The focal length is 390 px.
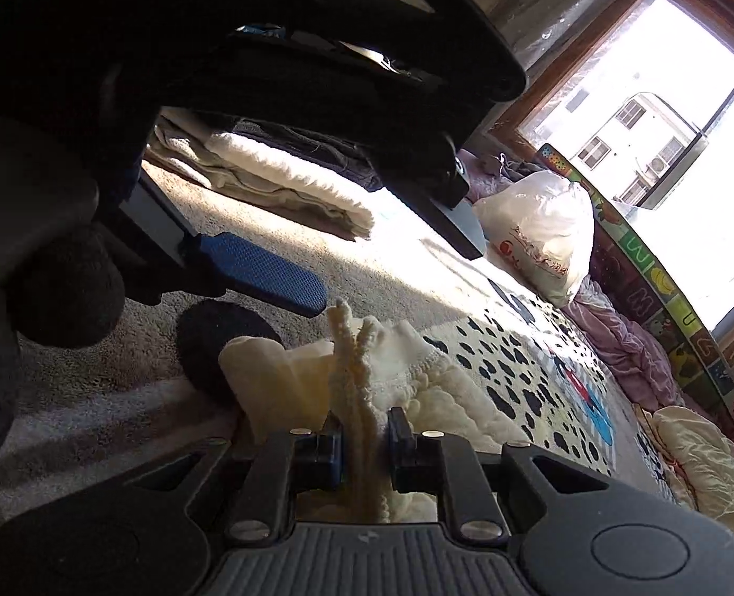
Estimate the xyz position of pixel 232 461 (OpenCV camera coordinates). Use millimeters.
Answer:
(-30, 36, 79)

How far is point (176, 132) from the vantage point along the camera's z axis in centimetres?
24.8

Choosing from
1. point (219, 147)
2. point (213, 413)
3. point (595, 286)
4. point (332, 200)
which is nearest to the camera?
point (213, 413)

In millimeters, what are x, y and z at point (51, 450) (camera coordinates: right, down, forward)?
(-111, 51, 97)

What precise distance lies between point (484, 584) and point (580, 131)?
191.3cm

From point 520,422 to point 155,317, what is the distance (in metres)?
0.327

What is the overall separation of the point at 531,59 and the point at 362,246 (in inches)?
63.54

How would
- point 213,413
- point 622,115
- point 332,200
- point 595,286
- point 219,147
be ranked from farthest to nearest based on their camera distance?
1. point 622,115
2. point 595,286
3. point 332,200
4. point 219,147
5. point 213,413

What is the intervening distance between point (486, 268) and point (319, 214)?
0.457 metres

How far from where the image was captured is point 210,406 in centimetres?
15.9

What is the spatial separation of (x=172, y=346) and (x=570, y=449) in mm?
418

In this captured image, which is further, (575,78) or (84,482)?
(575,78)

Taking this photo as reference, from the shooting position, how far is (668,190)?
51.14 inches

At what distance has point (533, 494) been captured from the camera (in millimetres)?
63

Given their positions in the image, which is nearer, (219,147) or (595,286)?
(219,147)

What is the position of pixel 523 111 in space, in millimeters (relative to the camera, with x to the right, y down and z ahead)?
(718, -868, 1569)

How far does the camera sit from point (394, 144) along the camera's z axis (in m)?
0.085

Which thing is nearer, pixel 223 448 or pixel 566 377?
pixel 223 448

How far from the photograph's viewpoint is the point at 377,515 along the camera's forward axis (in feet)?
0.327

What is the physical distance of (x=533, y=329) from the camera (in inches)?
26.56

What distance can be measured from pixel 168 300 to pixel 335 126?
14.6 centimetres

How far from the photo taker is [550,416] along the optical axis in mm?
408

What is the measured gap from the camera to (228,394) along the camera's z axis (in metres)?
0.170
